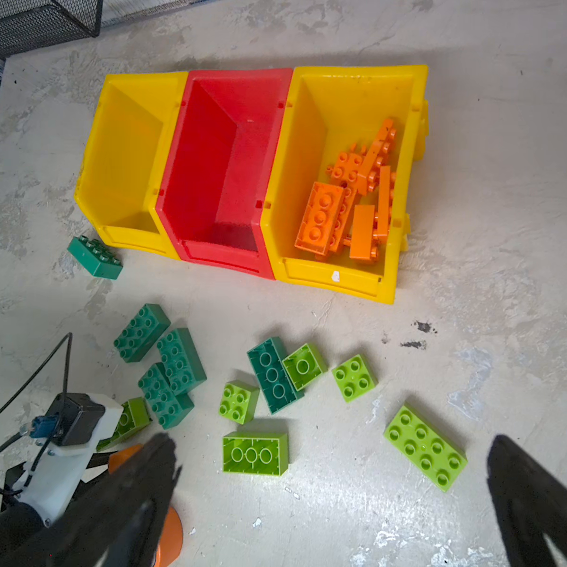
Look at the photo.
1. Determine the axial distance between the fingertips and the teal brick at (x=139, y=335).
248 millimeters
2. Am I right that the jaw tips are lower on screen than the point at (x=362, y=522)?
no
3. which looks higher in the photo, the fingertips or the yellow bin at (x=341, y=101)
the yellow bin at (x=341, y=101)
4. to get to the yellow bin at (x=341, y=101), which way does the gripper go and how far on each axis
right: 14 millimeters / up: 92 millimeters / forward: 281 millimeters
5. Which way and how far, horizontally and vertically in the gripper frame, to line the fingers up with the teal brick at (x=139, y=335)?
left: 221 millimeters / down: 137 millimeters
